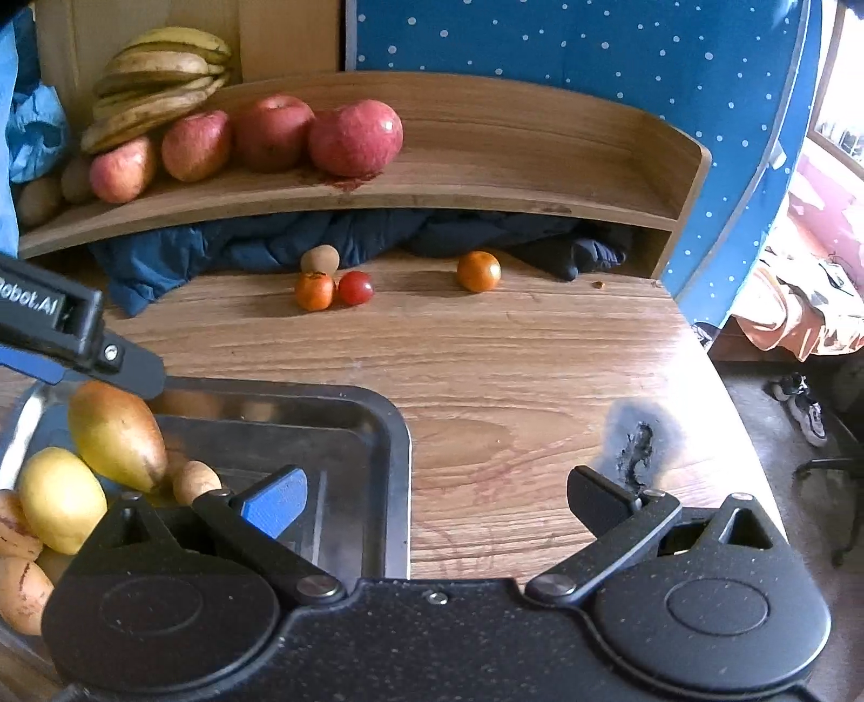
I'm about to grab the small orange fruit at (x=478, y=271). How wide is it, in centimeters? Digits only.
3.2
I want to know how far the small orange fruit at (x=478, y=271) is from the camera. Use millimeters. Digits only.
288
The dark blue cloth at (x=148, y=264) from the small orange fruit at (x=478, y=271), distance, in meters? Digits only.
0.269
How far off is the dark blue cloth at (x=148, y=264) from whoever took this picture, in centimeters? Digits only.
26.1
